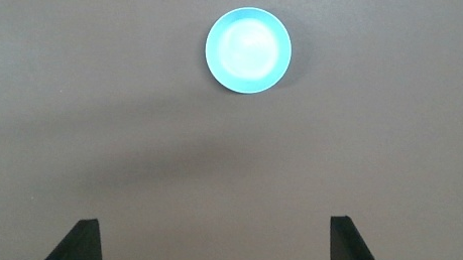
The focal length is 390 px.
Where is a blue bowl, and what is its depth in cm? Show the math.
Location: (249, 40)
Edge pixels: (248, 7), (248, 93)
Apparent size = 93 − 7 = 86 px
Actual size ≈ 12.5 cm
Distance = focal length × actual size ÷ apparent size = 390 × 12.5 ÷ 86 = 56.7 cm
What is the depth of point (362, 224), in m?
0.61
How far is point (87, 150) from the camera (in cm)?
61.3
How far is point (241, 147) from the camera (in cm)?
60.6
